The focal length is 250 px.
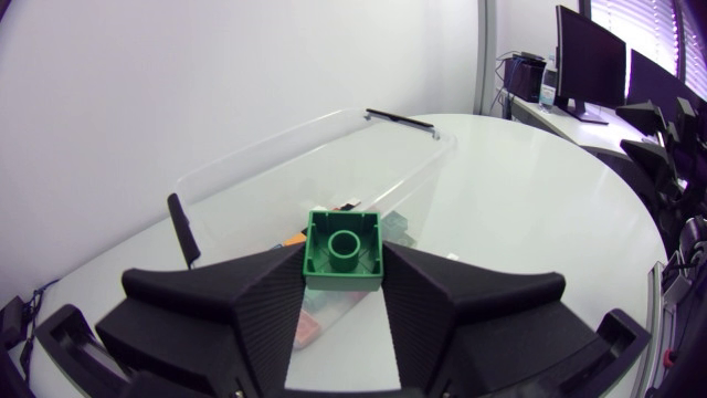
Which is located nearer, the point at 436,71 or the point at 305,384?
the point at 305,384

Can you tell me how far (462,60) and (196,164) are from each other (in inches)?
47.19

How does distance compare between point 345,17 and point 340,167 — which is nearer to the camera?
point 340,167

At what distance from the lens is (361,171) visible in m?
0.40

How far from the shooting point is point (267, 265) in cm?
6.3

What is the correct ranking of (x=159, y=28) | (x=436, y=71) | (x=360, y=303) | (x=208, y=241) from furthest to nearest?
(x=436, y=71) > (x=159, y=28) > (x=360, y=303) > (x=208, y=241)

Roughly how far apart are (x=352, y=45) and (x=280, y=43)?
0.23 m

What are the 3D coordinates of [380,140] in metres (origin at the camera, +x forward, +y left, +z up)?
(0.347, -0.053, 0.055)

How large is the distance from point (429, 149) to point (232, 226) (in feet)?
0.85

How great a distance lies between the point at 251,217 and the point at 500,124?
2.783 ft

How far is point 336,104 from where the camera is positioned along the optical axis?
0.69 meters

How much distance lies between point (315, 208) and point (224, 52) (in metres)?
0.38

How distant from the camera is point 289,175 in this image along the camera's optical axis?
0.32 m

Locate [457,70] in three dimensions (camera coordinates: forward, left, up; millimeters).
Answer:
(1033, -552, 530)

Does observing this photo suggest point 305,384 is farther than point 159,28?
No

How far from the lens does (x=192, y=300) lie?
35 millimetres

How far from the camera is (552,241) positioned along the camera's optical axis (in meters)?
0.31

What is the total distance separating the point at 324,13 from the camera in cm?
54.0

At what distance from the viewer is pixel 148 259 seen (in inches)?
14.10

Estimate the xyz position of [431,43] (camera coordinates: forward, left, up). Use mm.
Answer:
(848, -351, 544)

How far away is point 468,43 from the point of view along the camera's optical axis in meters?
1.03

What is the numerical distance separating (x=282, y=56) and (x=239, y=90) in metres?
0.13

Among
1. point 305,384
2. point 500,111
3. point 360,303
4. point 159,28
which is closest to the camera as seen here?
point 305,384
